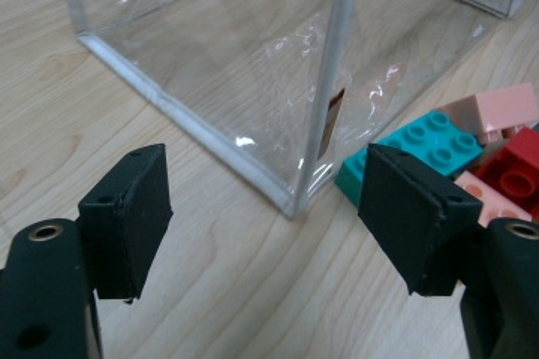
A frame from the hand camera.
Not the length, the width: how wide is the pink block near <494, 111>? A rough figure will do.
It measures about 2 cm.

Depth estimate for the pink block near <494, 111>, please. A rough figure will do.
It's roughly 15 cm from the lens.

